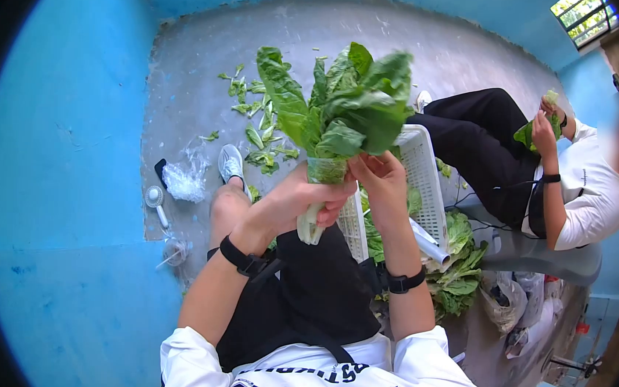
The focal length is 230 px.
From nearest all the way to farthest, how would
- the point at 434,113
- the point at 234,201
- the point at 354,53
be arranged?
the point at 354,53, the point at 234,201, the point at 434,113

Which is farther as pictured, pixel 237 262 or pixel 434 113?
pixel 434 113

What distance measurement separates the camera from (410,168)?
0.937m

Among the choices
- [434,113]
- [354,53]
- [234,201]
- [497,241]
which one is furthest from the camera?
[497,241]

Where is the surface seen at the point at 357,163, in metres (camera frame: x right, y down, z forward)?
(0.060, -0.038, 0.280)

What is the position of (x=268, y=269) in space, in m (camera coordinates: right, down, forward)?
(-0.065, 0.118, 0.335)

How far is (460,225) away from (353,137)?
0.827m

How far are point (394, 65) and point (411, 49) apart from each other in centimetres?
144.5

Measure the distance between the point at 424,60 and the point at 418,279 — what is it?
149.7cm

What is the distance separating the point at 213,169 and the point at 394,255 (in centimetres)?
88.5

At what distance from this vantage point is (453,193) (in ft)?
3.638

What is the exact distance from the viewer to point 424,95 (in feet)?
3.570

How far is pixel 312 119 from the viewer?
0.807 feet

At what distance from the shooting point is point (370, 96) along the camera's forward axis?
0.622 feet

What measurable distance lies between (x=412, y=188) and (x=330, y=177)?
0.781m

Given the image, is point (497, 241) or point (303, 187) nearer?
point (303, 187)

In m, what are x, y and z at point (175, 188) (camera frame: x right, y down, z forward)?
(-0.579, -0.023, 0.856)

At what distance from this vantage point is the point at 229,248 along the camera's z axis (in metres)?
0.292

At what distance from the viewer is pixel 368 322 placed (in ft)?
1.398

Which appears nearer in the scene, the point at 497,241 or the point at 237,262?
the point at 237,262

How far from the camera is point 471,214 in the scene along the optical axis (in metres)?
0.808

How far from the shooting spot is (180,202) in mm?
910

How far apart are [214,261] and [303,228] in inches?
5.33
